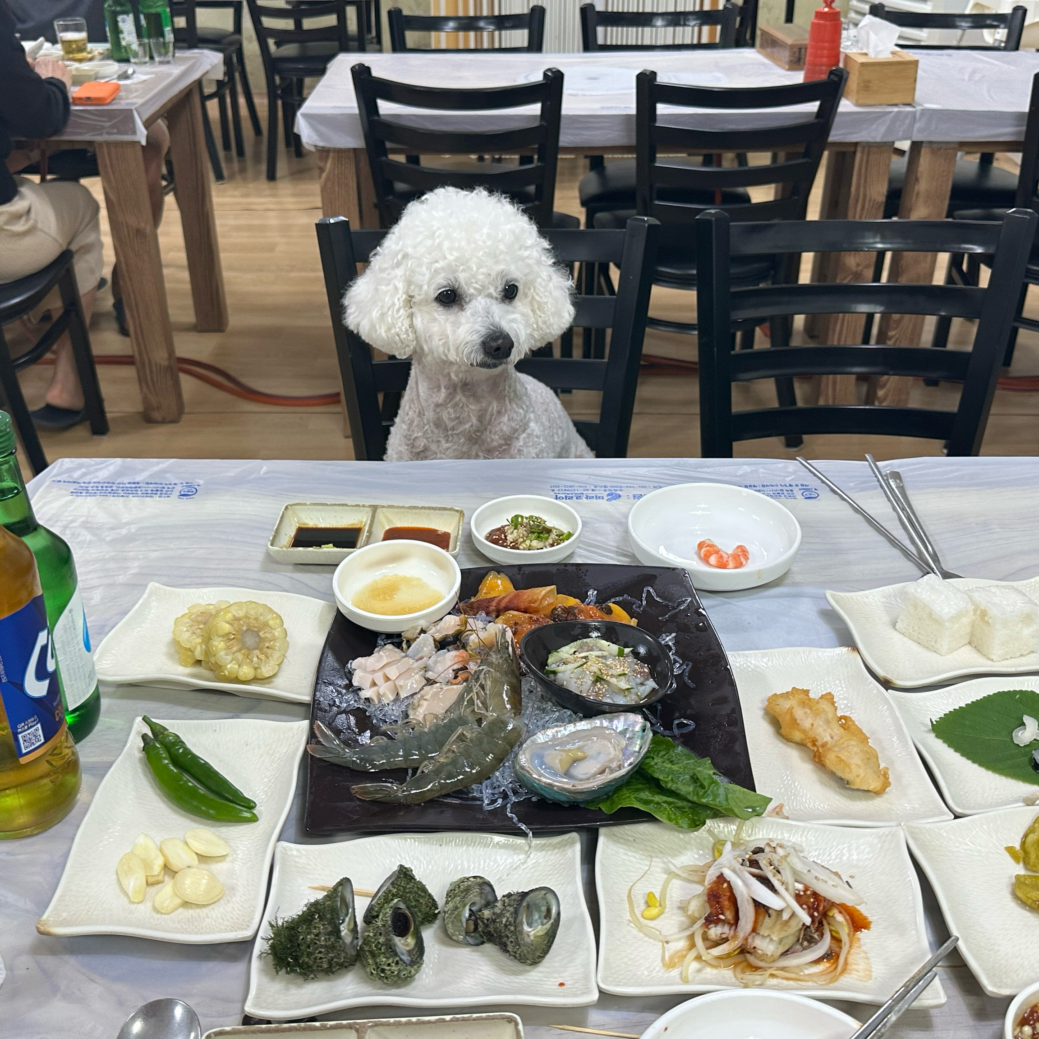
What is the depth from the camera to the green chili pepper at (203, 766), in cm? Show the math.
Opposite edges: (142, 716), (249, 809)
Actual size parallel to the image plane: about 13.1 cm
Size in pixels = sqrt((249 - 142)^2 + (809 - 716)^2) = 142 px
Focal length: about 920 px
Distance = focal length * actual size / size in pixels = 920 * 13.1 / 142 = 84.9 cm
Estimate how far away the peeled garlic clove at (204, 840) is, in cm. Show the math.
Opposite edges: (188, 830), (223, 856)
Actual size parallel to the image plane: about 3.7 cm
Size in pixels = sqrt((223 - 188)^2 + (856 - 830)^2) = 44 px
Distance = focal length * actual size / size in pixels = 920 * 3.7 / 44 = 77.4 cm
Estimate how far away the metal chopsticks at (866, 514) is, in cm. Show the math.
Opposite edges: (797, 456), (931, 572)
Actual size parallel to the image plane: about 24.6 cm
Size in pixels = sqrt((931 - 797)^2 + (572 - 456)^2) = 177 px
Distance = focal length * actual size / size in pixels = 920 * 24.6 / 177 = 127.9 cm
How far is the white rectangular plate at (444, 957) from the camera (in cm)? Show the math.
Opposite edges: (251, 955), (595, 939)
Actual size parallel to the image plane: about 27.3 cm
Size in pixels = sqrt((595 - 251)^2 + (955 - 939)^2) = 344 px
Distance = focal length * actual size / size in pixels = 920 * 27.3 / 344 = 73.0 cm
